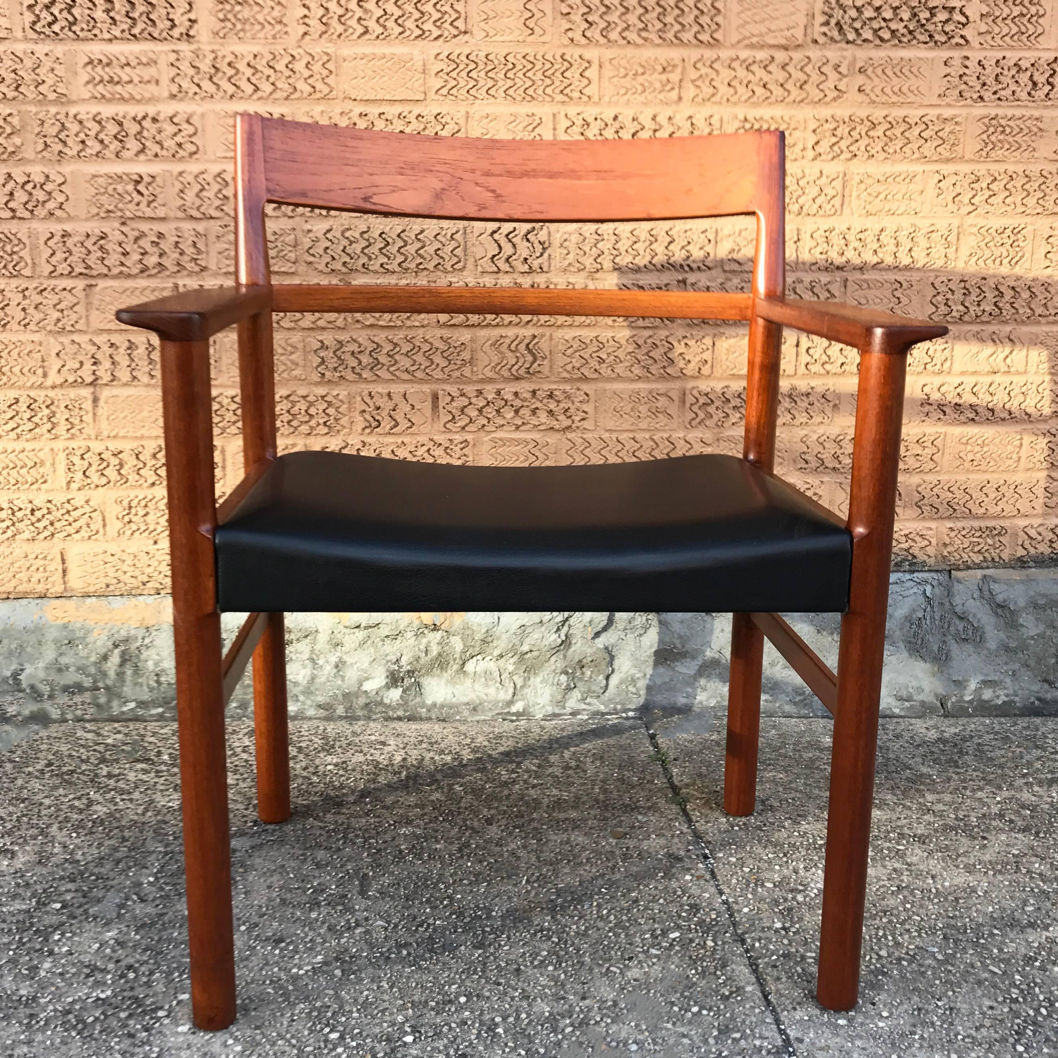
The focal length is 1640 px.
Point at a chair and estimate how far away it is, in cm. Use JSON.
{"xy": [518, 508], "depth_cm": 135.4}
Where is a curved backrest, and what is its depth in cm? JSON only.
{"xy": [511, 182], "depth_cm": 156.0}
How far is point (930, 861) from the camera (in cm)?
158.0
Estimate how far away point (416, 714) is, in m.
1.954
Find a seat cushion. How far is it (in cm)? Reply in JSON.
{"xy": [528, 536], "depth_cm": 127.5}
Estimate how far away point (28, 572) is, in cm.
189.1
